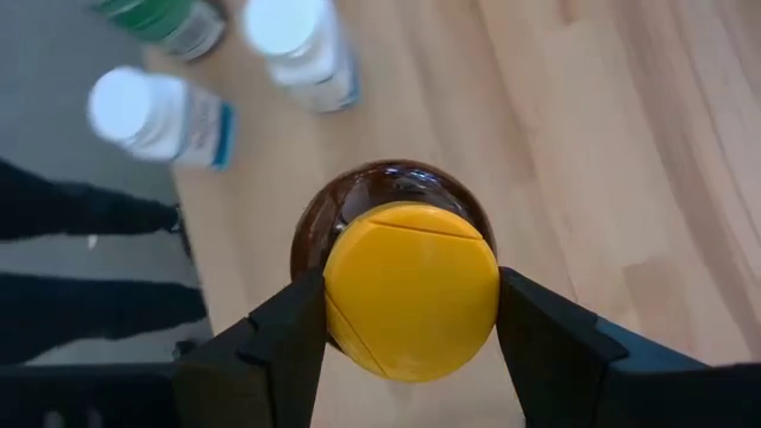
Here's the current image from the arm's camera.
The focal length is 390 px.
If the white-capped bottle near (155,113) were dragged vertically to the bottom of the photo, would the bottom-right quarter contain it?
no
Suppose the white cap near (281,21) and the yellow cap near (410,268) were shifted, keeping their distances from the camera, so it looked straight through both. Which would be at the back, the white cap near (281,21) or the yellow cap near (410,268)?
the white cap
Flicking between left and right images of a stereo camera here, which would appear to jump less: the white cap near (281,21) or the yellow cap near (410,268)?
the white cap
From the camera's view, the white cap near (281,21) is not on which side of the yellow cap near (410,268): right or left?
right
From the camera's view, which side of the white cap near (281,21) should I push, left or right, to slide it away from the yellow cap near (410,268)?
right
